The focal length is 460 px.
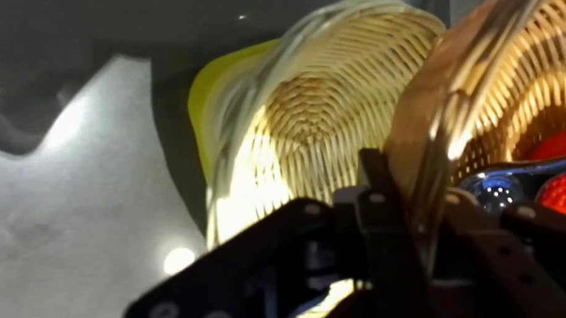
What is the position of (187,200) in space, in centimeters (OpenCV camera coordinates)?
(-5.9, 2.5, 29.0)

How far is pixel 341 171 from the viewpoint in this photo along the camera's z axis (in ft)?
0.87

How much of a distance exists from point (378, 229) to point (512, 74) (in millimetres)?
131

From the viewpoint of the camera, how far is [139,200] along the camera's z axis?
0.28 metres

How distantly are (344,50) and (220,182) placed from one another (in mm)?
92

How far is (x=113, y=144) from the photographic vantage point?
0.26 metres

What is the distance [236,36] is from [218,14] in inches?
0.65

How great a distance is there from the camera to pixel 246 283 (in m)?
0.10

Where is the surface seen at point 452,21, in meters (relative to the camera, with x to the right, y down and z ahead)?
(0.131, -0.106, 0.341)

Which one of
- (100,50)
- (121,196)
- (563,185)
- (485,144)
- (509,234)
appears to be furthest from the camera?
(121,196)

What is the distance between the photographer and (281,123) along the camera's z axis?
25.4 centimetres

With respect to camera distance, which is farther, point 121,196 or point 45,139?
point 121,196

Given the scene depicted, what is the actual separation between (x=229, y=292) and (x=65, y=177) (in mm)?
192

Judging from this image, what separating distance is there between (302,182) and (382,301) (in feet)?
0.61

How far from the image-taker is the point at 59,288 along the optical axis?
0.27 metres

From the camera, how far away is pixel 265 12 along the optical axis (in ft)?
0.89

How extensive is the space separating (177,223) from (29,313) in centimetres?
9.1

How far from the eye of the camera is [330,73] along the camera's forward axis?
23.6 cm

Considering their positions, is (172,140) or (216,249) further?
(172,140)

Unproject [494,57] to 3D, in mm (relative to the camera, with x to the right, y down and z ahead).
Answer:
(52, -25, 109)

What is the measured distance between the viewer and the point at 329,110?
0.26 metres

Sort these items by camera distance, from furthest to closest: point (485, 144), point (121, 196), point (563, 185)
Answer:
point (121, 196), point (485, 144), point (563, 185)

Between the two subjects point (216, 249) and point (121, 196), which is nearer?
point (216, 249)
